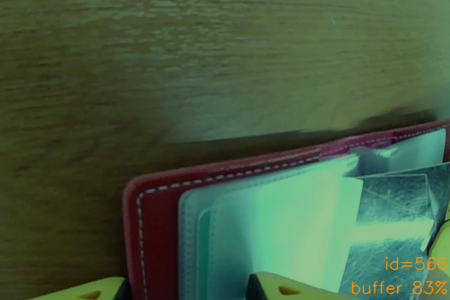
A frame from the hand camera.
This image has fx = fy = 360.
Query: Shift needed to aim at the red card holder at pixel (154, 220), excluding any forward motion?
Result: 12 millimetres to the left; 23 millimetres up
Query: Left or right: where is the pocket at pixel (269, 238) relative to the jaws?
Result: right
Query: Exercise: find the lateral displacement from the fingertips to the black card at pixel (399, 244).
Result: 71 millimetres to the right
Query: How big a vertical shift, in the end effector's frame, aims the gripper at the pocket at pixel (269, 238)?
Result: 10 millimetres up
